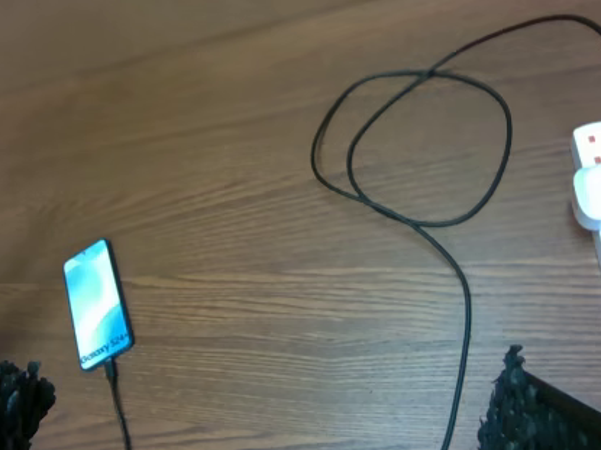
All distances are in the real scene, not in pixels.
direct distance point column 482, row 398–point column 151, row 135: 53 cm
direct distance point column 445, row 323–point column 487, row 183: 15 cm
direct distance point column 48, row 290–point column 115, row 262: 11 cm
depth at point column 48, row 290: 62 cm
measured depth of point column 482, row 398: 41 cm
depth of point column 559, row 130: 48 cm
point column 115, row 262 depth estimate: 60 cm
